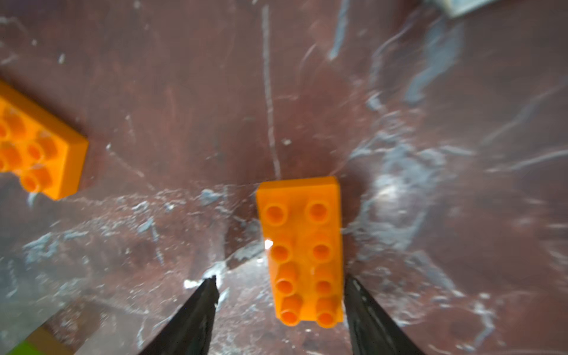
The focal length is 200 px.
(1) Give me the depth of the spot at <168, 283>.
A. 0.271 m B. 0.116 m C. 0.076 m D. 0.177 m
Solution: B.
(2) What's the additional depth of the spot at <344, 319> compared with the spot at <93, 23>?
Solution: 0.025 m
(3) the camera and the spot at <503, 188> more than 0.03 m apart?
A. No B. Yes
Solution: B.
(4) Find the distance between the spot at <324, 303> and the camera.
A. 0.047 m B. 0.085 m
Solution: B.
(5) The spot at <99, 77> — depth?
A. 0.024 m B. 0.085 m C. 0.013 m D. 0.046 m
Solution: B.
